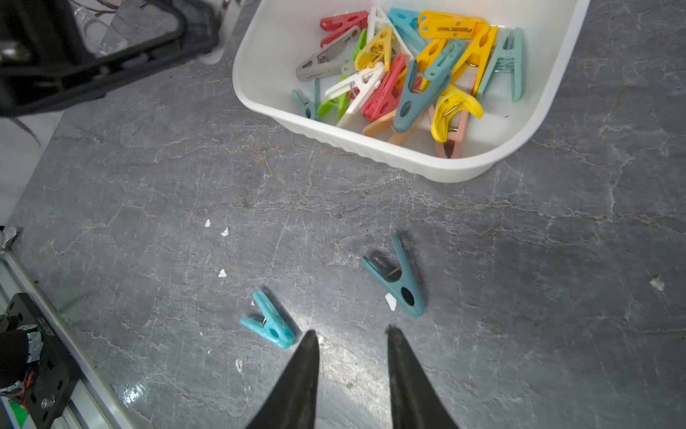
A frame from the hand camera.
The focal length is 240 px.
To bring the tool in line with the white storage box at column 284, row 34, nudge it left.
The gap from the gripper tips to the teal clothespin at column 403, row 289 is around 10 centimetres.
In the camera picture, the vertical way to aim at the white storage box at column 284, row 34 is up.
